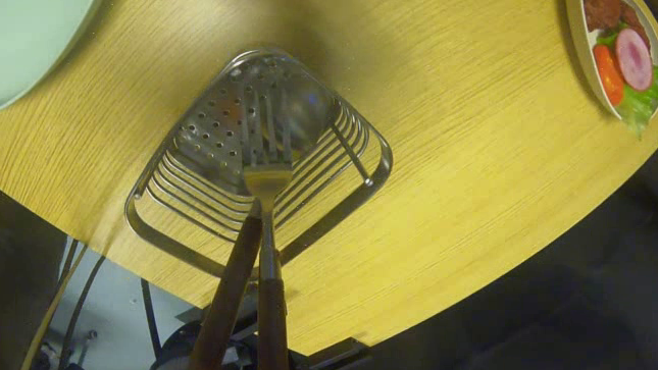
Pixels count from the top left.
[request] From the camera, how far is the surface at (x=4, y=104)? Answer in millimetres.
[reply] 130 millimetres
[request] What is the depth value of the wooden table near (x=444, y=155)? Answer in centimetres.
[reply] 25.0 centimetres
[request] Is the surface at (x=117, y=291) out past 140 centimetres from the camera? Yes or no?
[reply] No
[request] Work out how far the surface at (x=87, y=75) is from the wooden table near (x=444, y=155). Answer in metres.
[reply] 0.257 metres
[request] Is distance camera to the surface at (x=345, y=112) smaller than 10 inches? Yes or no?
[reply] Yes
